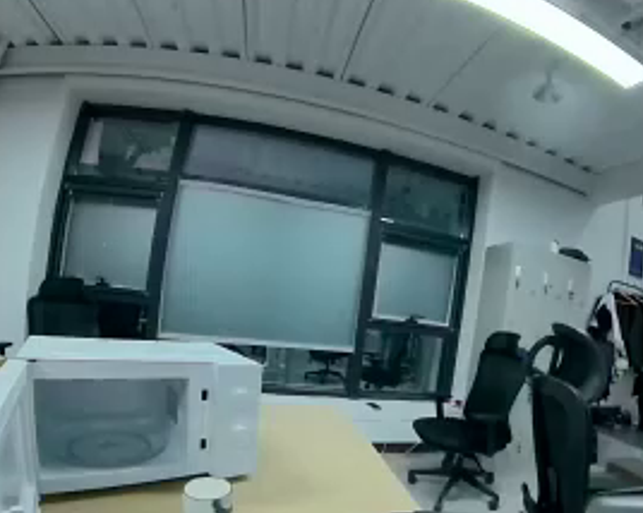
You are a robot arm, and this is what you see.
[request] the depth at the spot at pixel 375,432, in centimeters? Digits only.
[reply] 257.2
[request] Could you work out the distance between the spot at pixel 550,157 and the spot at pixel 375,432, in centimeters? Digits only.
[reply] 305.8
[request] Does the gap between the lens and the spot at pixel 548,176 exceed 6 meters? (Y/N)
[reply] N
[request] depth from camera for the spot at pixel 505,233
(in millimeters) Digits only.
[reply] 3032
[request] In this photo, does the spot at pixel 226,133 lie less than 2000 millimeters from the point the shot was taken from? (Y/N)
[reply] N
